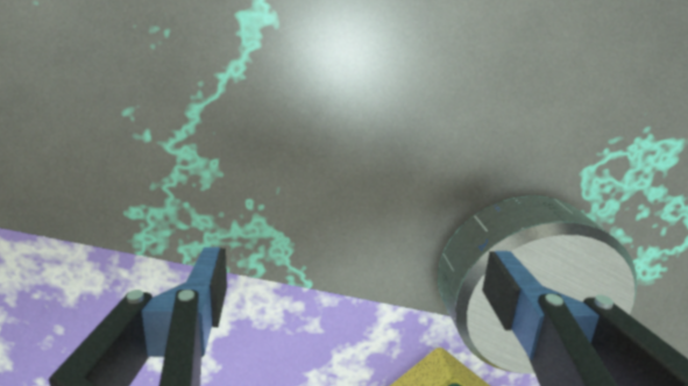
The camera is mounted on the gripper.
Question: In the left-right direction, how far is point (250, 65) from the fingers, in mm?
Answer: For point (250, 65): 42 mm to the left.

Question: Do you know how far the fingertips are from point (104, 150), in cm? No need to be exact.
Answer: Roughly 13 cm.

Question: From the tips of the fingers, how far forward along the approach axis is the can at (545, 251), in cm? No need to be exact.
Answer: 3 cm.

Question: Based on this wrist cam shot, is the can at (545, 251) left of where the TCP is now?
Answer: No.

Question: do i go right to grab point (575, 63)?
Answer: Yes.

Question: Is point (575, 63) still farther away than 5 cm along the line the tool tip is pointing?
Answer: Yes.

